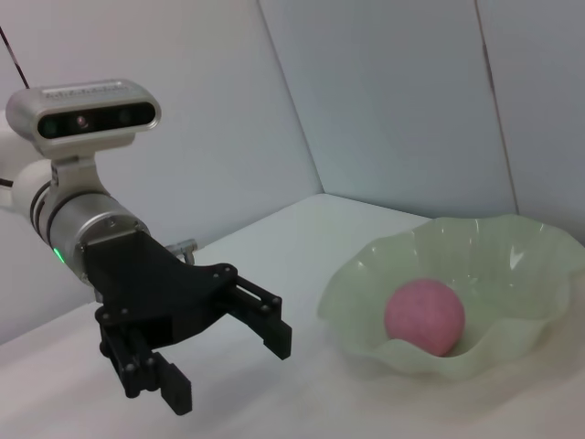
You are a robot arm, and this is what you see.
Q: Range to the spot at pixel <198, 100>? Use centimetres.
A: approximately 86.3 cm
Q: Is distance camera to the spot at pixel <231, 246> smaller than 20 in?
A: no
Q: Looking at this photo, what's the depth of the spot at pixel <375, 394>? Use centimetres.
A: approximately 44.1 cm
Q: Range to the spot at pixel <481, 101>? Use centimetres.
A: approximately 59.6 cm
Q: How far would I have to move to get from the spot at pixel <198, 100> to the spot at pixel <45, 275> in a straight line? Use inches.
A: approximately 13.7 in
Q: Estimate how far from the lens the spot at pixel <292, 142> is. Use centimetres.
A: approximately 94.2 cm
